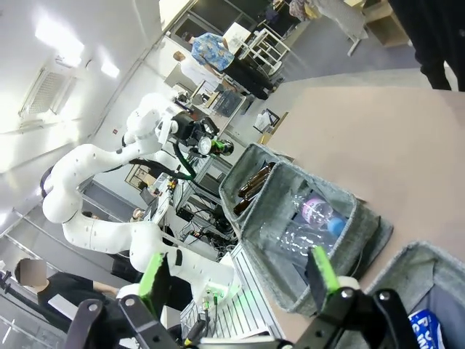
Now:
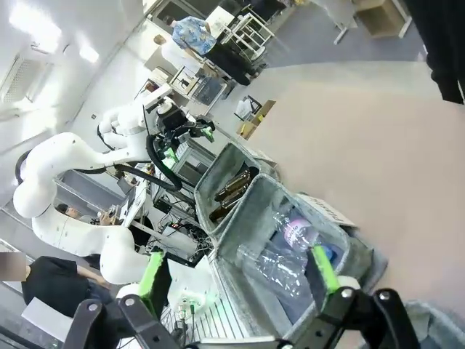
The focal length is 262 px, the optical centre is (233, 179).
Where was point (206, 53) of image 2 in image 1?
[225, 69]
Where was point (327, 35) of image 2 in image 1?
[340, 48]
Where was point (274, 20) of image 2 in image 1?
[289, 35]
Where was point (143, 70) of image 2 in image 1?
[163, 87]
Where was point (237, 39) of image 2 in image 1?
[254, 55]
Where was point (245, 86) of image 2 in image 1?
[264, 100]
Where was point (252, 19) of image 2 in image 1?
[268, 34]
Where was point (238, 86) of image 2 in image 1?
[257, 100]
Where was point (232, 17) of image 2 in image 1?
[249, 32]
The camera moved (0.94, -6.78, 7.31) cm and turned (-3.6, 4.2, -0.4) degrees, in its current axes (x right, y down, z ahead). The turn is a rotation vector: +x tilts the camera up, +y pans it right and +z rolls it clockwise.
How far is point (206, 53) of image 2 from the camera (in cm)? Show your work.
In image 1: (225, 69)
Lens distortion: too large to triangulate
Estimated depth ~ 391.8 cm
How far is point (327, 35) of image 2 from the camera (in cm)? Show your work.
In image 1: (340, 48)
Lens distortion: too large to triangulate
Estimated depth ~ 285.5 cm
